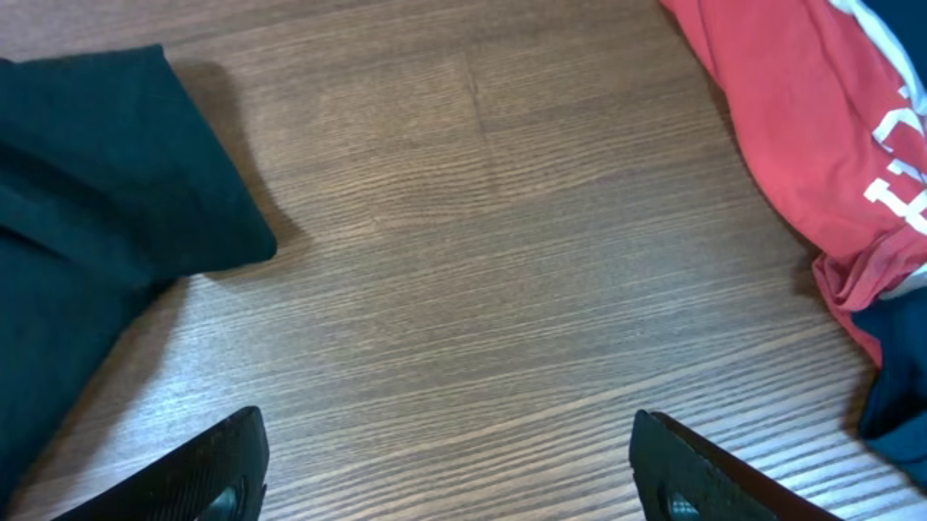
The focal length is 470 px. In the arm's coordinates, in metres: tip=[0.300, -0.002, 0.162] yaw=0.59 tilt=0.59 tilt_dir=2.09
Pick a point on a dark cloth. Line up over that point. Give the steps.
Dark cloth: pixel (892, 421)
Going straight down, the gripper lands at: (444, 369)
Error right in the picture ≈ 0.248 m
Error up in the picture ≈ -0.027 m
Picture right, in the arm's axes = (cos(yaw), sin(yaw)) = (cos(0.59), sin(0.59)) = (0.831, 0.556)
Picture up, in the arm's axes = (-sin(yaw), cos(yaw)) = (-0.556, 0.831)
Move = error right × picture right + error up × picture up = 0.248 × (0.831, 0.556) + (-0.027) × (-0.556, 0.831) = (0.221, 0.115) m
Target = tip + move = (0.300, -0.002) + (0.221, 0.115) = (0.521, 0.113) m
Length of the move = √(0.221² + 0.115²) = 0.249 m
Lined up before moving (within 0.02 m)? 0.249 ≥ 0.02, so no
